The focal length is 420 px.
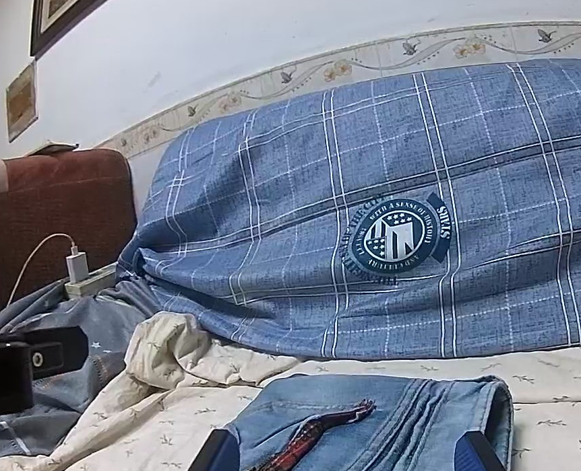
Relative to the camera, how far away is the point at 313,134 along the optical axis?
0.672m

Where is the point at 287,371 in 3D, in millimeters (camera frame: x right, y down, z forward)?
(-6, 183, 537)

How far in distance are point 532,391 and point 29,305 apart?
777mm

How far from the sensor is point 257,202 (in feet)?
2.316

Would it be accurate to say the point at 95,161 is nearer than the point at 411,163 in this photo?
No

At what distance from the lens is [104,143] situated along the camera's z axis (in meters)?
1.303

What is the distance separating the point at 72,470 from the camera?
362mm

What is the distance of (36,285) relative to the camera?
2.306 ft

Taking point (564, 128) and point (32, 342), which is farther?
point (564, 128)

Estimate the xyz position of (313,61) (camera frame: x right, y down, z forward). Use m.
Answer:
(0.042, -0.423, 0.936)

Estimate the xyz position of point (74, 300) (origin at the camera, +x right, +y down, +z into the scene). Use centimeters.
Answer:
(-41.6, 10.3, 71.1)

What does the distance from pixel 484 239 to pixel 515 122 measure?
0.602 feet

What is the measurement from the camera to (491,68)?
22.62 inches

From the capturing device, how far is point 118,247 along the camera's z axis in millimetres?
1161

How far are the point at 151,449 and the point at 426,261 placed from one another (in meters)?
0.411

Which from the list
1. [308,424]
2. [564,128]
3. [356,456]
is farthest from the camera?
[564,128]

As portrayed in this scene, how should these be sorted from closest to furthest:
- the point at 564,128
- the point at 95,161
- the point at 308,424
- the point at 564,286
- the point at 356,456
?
the point at 356,456 → the point at 308,424 → the point at 564,286 → the point at 564,128 → the point at 95,161

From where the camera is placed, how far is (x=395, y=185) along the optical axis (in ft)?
1.926

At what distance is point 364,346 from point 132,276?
494mm

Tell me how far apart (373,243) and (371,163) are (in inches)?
5.10

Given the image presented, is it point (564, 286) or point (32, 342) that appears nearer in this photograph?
point (32, 342)

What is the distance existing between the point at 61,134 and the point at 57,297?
0.995m

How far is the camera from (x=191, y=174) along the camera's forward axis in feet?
2.521
